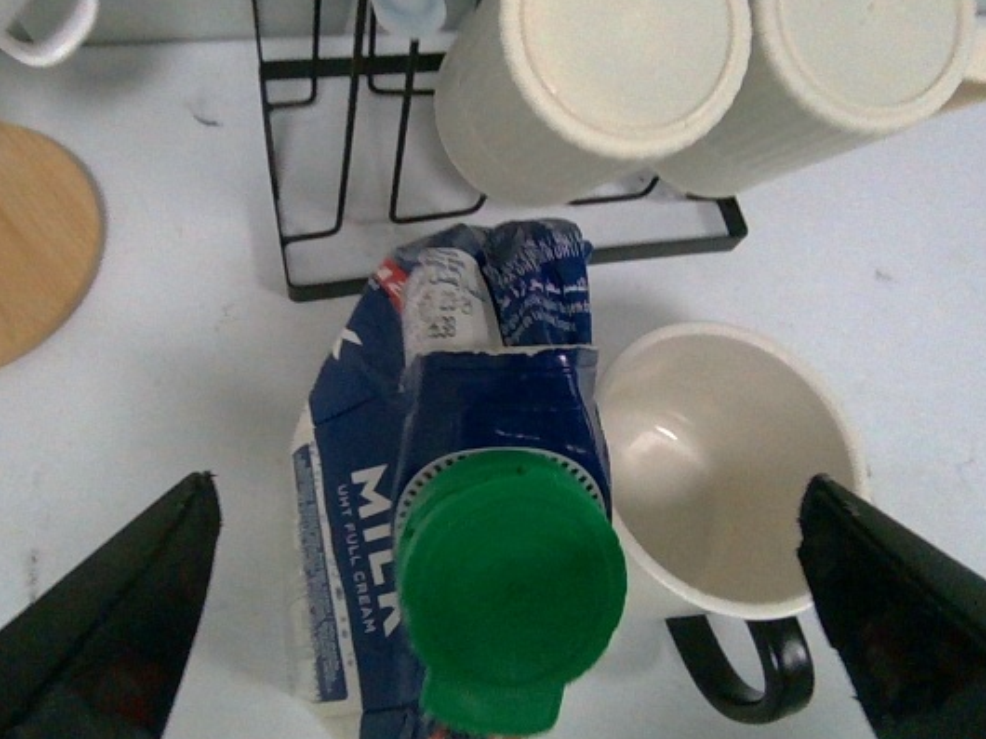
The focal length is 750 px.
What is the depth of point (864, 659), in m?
0.09
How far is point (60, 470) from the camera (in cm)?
28.6
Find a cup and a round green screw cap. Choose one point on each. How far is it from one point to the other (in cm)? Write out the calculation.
Cup: at (719, 425), depth ≈ 29.6 cm
Round green screw cap: at (508, 559), depth ≈ 9.4 cm
Difference in the image plane ≈ 10.6 cm
Depth difference = 29.6 - 9.4 = 20.2 cm
Total distance = √(difference in the image plane² + depth difference²) = √(10.6² + 20.2²) = 22.8 cm
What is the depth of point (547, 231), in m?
0.12
